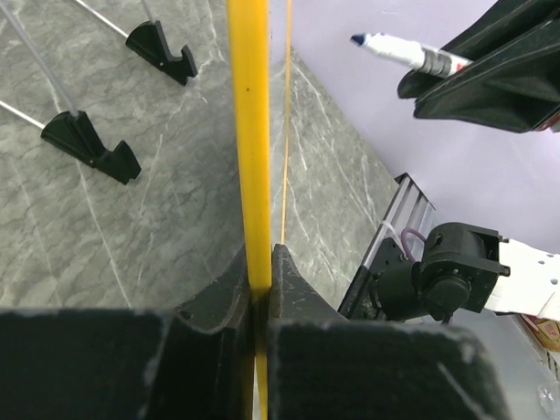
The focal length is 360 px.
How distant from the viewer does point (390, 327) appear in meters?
0.034

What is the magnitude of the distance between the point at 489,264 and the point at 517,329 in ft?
1.610

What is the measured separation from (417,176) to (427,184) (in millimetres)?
25

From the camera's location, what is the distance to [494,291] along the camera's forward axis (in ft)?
1.133

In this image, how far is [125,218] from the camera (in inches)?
11.50

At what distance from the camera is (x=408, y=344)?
1.28 inches

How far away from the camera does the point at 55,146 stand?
0.909 ft

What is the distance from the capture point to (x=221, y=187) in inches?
14.58

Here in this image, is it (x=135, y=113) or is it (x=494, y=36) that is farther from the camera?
(x=135, y=113)

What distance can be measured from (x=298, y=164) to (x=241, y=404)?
41.0 centimetres

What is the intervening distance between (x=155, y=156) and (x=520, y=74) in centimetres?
28.5

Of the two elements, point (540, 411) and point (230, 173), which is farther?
point (540, 411)

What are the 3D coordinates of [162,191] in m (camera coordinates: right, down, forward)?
(-0.107, -0.017, 0.324)

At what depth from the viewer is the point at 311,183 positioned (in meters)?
0.472

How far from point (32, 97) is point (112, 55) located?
0.324 ft

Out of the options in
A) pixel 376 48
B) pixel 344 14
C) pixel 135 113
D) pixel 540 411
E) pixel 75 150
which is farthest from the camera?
pixel 540 411

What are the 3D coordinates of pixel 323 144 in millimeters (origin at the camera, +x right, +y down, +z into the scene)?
(65, -97, 529)

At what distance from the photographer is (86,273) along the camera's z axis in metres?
0.257

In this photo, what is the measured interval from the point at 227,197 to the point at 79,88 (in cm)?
16.4

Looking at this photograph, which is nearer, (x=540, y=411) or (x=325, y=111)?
(x=325, y=111)

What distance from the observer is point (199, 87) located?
0.411 metres

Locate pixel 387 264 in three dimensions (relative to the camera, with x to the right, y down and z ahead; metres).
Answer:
(0.148, 0.075, 0.491)

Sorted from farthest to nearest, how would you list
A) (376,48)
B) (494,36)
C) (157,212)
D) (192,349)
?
(157,212), (494,36), (376,48), (192,349)
